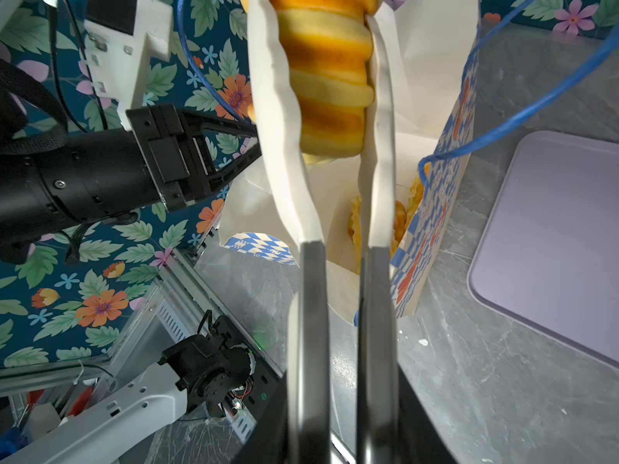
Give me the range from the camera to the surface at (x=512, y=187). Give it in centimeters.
36.5 cm
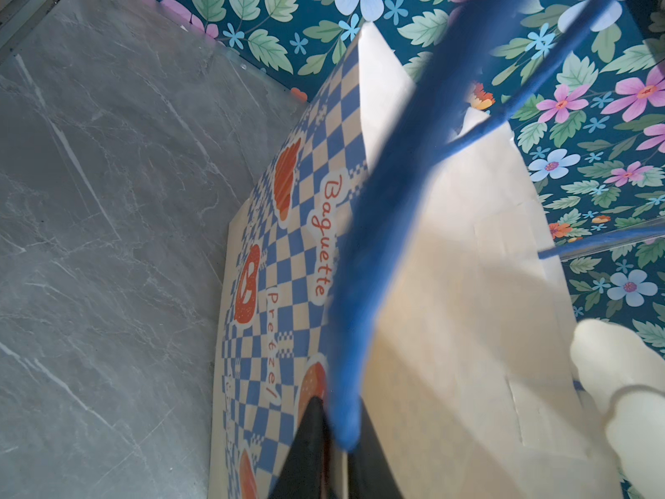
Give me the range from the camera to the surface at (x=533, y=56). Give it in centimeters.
41.0 cm
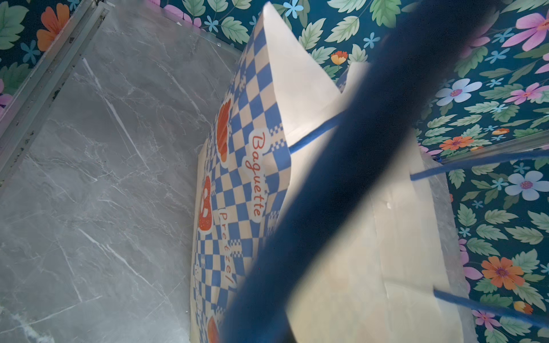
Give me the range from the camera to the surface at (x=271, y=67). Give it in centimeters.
8.9 cm
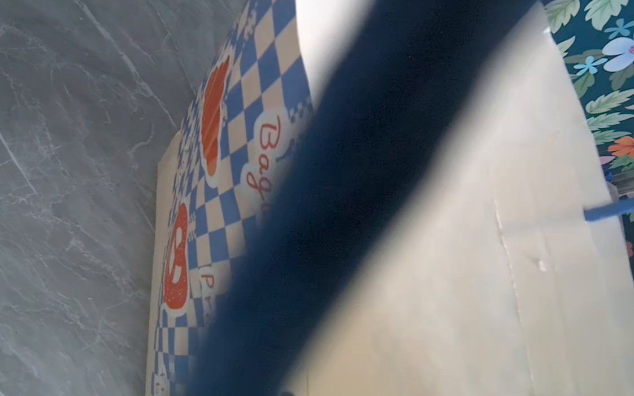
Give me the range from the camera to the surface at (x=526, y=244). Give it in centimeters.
19.5 cm
